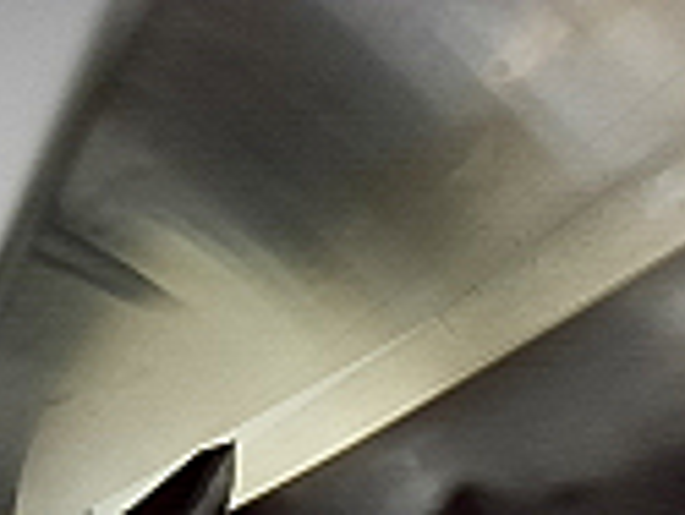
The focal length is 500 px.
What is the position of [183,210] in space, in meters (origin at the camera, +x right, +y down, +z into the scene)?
(-0.061, -0.018, 0.188)

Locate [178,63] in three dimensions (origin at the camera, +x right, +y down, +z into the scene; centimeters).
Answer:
(-4.5, -5.4, 13.5)

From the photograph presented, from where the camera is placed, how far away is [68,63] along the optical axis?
0.10 m

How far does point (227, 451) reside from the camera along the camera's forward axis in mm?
122

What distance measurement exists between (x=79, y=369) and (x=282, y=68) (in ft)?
0.59

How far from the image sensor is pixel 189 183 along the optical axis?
17.6 cm

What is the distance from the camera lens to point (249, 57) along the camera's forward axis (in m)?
0.14

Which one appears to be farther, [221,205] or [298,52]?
[221,205]

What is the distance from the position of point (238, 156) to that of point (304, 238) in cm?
8.0

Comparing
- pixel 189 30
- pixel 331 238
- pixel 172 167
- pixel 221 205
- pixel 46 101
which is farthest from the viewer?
pixel 331 238

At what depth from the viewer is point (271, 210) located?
215 mm

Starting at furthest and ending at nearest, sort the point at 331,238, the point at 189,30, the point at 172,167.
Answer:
the point at 331,238
the point at 172,167
the point at 189,30

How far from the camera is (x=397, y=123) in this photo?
7.79 inches

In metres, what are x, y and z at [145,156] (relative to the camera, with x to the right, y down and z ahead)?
(-0.063, -0.032, 0.155)

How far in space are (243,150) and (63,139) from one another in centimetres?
6.9

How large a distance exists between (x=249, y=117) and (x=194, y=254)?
0.08 metres

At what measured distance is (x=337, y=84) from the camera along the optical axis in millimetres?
166

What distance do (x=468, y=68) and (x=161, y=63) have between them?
115 mm

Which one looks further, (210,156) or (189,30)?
(210,156)

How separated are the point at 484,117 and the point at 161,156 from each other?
0.15 metres

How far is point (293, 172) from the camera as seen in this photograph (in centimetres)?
19.9

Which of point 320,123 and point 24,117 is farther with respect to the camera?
point 320,123

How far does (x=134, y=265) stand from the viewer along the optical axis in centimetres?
19.8
